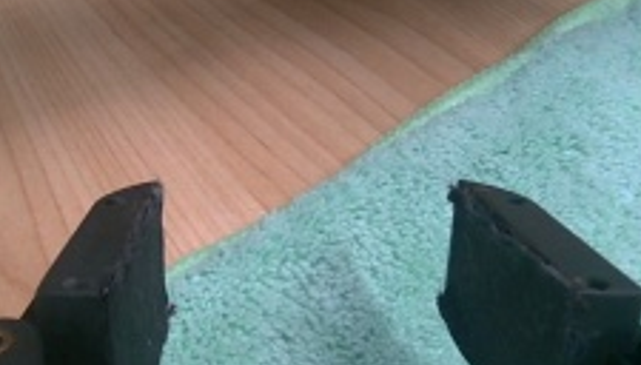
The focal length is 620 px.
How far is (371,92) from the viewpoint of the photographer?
0.18 m

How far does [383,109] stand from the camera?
17.4cm

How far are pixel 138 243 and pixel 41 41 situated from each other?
135 mm

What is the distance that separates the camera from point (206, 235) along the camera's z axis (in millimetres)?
147

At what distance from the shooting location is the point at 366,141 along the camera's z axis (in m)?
0.17

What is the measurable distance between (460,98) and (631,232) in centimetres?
5.5

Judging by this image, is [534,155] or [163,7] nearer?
[534,155]

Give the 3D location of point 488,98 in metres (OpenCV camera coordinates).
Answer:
(0.046, -0.023, 0.178)

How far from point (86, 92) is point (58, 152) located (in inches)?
0.91

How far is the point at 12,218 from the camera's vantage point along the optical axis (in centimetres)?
14.8

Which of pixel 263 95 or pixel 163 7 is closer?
pixel 263 95

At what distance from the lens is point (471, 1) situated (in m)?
0.20

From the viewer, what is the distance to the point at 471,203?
0.10m

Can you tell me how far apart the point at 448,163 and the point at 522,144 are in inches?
0.83

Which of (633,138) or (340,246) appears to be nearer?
(340,246)

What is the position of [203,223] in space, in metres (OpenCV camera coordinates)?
(-0.029, 0.010, 0.149)

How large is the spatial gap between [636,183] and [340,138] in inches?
2.91

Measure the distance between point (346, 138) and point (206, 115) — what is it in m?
0.04

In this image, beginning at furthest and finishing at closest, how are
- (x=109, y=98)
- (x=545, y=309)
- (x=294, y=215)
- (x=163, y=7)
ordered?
(x=163, y=7) → (x=109, y=98) → (x=294, y=215) → (x=545, y=309)

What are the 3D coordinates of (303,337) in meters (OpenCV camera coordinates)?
(-0.004, 0.033, 0.133)

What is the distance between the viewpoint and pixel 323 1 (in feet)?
0.66

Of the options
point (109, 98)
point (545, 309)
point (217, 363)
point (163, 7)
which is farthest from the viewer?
point (163, 7)

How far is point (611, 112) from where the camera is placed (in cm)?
17.6
